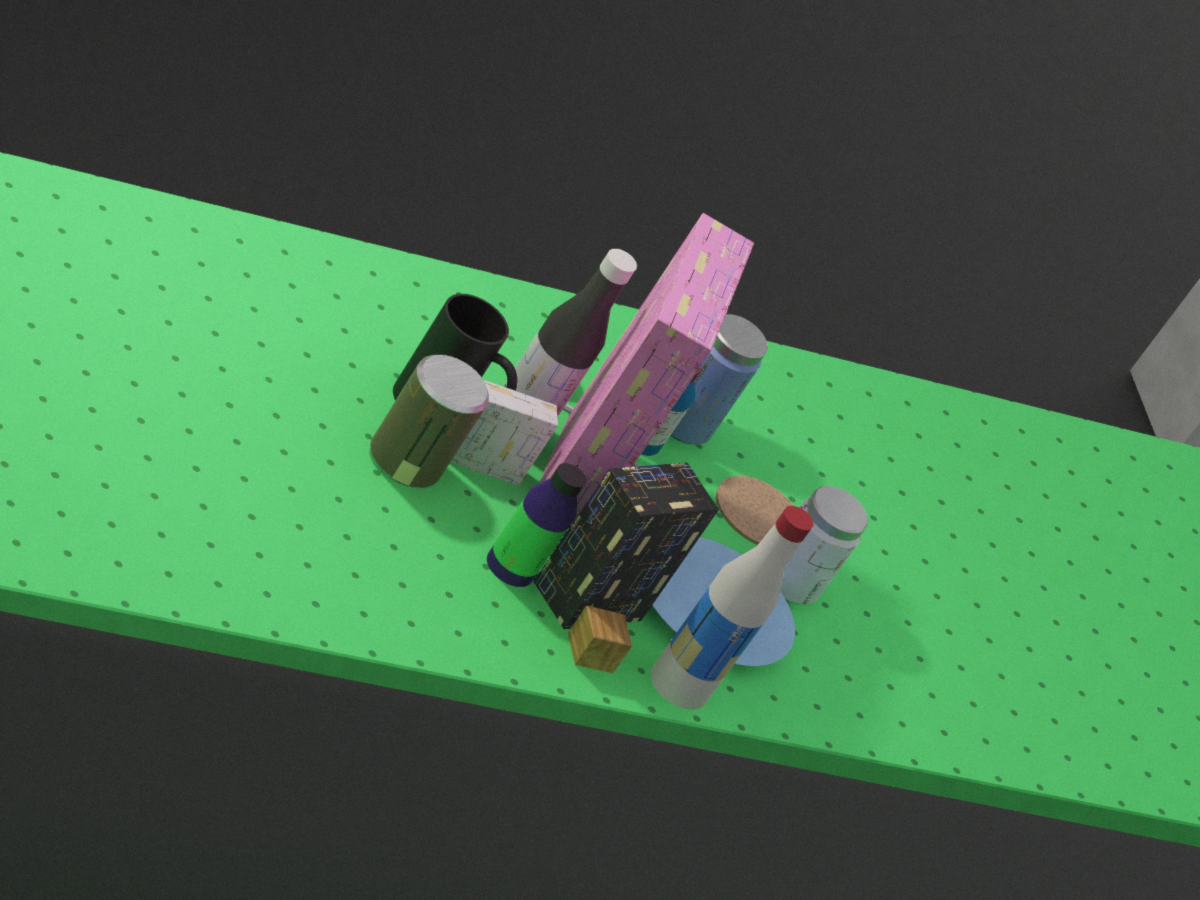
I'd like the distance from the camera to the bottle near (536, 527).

4.16 m

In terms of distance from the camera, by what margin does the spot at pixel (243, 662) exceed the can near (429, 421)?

0.71 m

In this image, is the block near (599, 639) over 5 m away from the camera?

No

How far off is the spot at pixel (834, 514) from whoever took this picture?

4.34 m

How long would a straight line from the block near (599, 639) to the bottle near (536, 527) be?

0.12 m

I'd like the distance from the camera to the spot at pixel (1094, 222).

6.40 m

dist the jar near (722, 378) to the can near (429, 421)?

0.38 m

